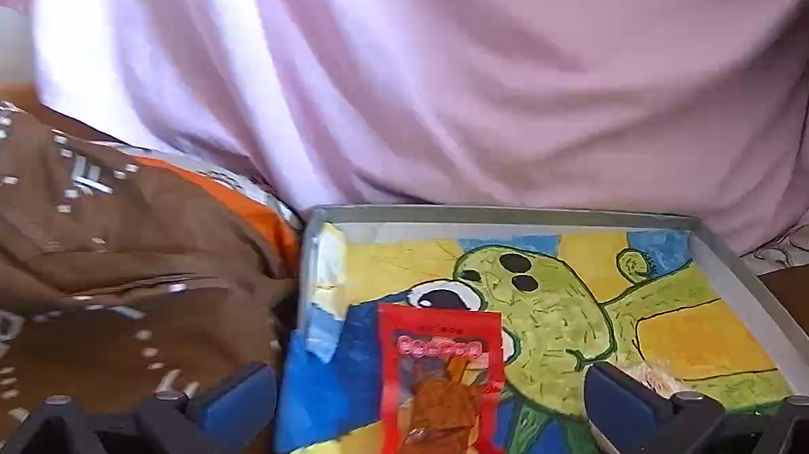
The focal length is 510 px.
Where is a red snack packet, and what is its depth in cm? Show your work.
Pixel: (441, 358)
Edge pixels: (382, 393), (499, 399)
Apparent size = sqrt((499 - 382)**2 + (399 - 393)**2) = 117 px
Actual size ~ 6.7 cm
Distance from the camera = focal length * actual size / apparent size = 510 * 6.7 / 117 = 29.2 cm
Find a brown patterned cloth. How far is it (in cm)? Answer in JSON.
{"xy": [43, 263], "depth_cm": 18.2}
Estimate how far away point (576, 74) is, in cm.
38.0
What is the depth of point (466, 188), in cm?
39.2
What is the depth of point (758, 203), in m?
0.43
